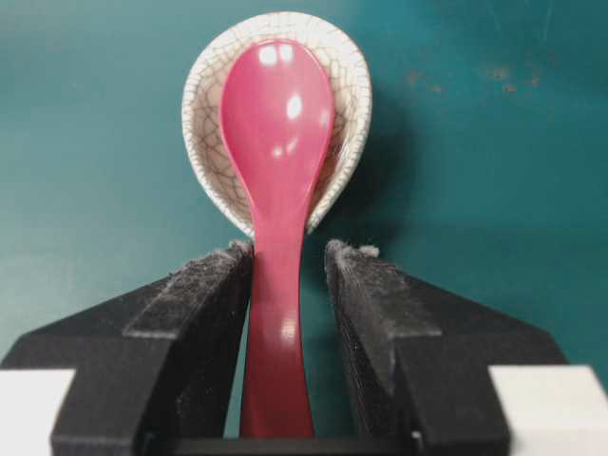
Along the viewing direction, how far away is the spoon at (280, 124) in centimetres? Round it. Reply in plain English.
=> The camera is 20cm from the spoon at (280, 124).
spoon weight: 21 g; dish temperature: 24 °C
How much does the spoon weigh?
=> 21 g
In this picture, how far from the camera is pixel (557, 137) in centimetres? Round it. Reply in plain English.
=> 21cm from the camera.
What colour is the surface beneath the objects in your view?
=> Dark teal green
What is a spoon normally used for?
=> Scooping, eating or stirring food
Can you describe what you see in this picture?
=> A pink spoon lies over a small white dish with a crackled pattern on a teal surface, with dark gripper fingers on either side of the spoon's handle.
